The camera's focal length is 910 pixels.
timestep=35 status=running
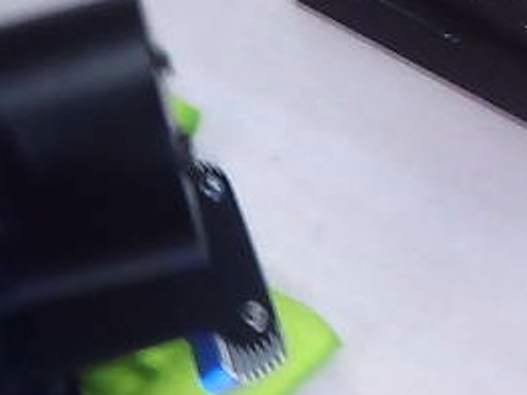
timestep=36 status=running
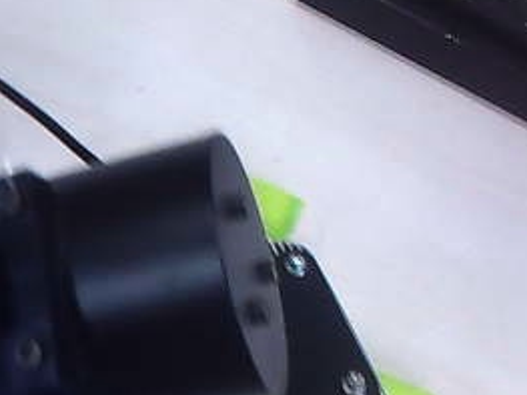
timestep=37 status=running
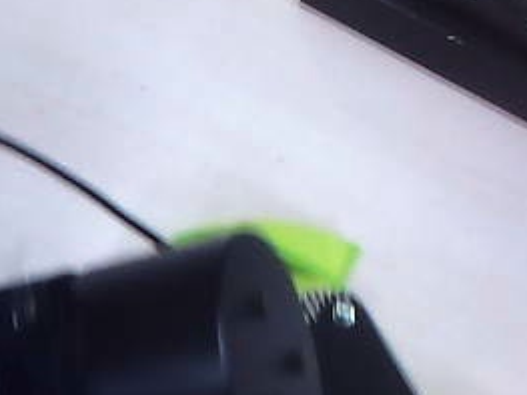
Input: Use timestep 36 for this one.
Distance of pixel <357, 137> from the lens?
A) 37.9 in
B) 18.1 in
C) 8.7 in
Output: B) 18.1 in
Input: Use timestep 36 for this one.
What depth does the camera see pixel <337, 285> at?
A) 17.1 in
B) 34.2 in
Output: A) 17.1 in
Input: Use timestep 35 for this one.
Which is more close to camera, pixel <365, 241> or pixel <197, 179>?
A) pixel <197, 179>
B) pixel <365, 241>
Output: A) pixel <197, 179>
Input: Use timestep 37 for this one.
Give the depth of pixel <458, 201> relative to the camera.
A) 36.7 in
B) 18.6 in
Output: B) 18.6 in
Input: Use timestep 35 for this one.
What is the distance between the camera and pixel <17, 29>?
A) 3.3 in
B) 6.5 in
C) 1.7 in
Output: B) 6.5 in
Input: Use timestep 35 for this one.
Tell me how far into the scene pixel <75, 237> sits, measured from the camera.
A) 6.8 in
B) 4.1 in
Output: A) 6.8 in
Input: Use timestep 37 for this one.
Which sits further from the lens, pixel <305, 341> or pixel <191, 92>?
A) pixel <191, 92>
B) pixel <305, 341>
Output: A) pixel <191, 92>
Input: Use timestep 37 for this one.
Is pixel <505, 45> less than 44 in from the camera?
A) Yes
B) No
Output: A) Yes
